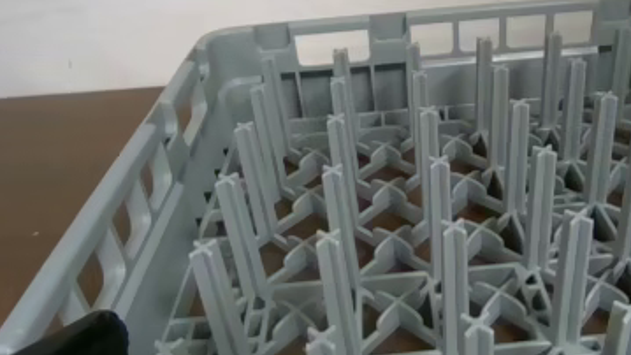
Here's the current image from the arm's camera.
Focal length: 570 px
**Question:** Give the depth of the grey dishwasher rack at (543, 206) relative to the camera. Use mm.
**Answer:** It's roughly 296 millimeters from the lens.

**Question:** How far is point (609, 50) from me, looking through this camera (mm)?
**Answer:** The depth is 450 millimeters.

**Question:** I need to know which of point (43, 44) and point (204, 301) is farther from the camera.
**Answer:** Point (43, 44) is deeper.

